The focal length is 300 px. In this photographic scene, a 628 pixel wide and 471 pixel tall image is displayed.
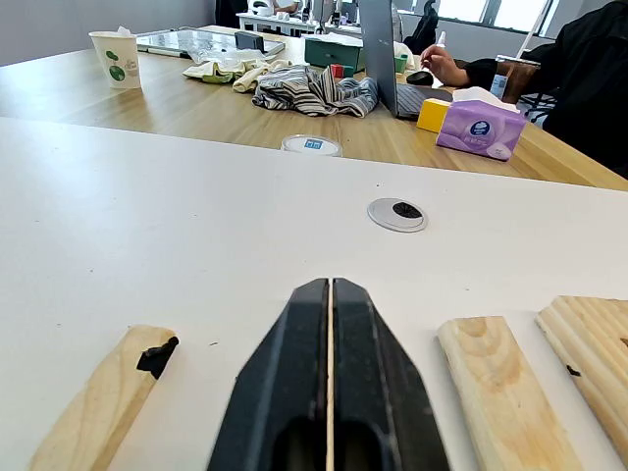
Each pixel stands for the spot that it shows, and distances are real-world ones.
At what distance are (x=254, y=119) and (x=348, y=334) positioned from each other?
526mm

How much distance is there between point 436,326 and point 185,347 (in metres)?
0.15

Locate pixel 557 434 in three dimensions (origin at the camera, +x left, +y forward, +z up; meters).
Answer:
(-0.102, 0.128, -0.077)

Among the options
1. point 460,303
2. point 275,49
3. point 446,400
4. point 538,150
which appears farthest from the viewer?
point 275,49

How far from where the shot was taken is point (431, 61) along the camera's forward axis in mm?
913

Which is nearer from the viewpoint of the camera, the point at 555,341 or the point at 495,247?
the point at 555,341

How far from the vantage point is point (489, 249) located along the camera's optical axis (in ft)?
0.86

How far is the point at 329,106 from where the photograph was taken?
0.59 m

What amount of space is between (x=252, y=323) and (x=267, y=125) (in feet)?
1.36

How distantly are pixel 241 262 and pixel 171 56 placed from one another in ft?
2.93

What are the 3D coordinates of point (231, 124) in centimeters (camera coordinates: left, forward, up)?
(14.8, 47.6, 21.5)

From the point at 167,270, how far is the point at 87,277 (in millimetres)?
46

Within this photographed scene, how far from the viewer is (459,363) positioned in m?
0.16

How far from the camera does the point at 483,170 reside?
1.476ft

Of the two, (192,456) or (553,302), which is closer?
(192,456)

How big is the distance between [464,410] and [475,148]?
1.532ft

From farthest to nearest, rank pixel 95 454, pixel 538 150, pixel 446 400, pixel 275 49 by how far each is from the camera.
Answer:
1. pixel 275 49
2. pixel 538 150
3. pixel 446 400
4. pixel 95 454

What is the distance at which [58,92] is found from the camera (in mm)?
483

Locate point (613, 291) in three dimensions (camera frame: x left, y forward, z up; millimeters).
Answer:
(-235, 238, -27)

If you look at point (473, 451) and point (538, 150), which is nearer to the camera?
point (473, 451)

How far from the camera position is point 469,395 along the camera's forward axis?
144 mm

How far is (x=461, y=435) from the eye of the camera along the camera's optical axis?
14.2cm

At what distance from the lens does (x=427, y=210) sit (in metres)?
0.30
